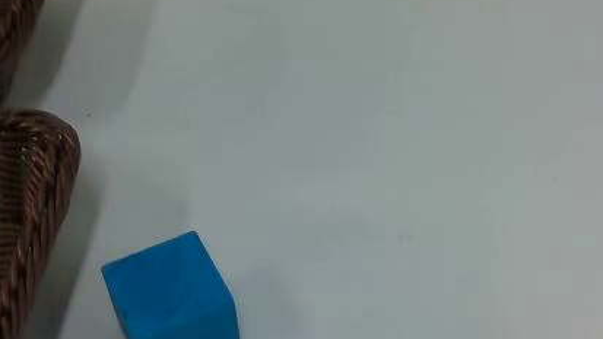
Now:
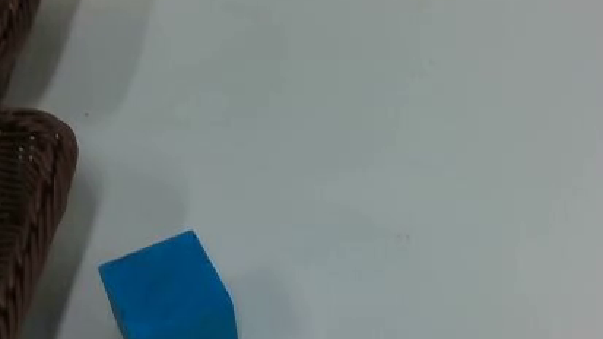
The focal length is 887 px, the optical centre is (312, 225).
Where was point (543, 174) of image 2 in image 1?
[545, 176]
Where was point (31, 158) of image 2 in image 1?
[34, 159]
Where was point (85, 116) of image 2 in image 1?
[87, 116]
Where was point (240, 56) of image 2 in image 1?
[242, 57]
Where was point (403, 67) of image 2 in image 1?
[405, 69]
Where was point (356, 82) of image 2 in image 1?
[358, 83]
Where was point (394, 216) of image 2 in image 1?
[396, 218]
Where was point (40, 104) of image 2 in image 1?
[42, 105]
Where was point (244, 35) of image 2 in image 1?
[246, 37]
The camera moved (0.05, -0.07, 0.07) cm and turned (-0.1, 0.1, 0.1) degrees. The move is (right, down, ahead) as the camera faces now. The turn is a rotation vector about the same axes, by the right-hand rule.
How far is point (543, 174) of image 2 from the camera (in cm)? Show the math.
Same point in image 1: (545, 176)
Lens distortion: small
With the camera's turn undone = (545, 176) rotated by (0.1, -0.1, -0.1) degrees = (543, 174)
Shift in x = 543 − 543 = 0 px, too small to triangulate
Depth ≈ 52.4 cm
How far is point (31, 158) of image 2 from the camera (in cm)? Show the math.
Same point in image 1: (34, 159)
Lens distortion: small
With the camera's turn undone = (34, 159) rotated by (0.1, -0.1, -0.1) degrees = (32, 158)
Shift in x = 32 − 31 = 1 px, too small to triangulate
Depth ≈ 46.3 cm
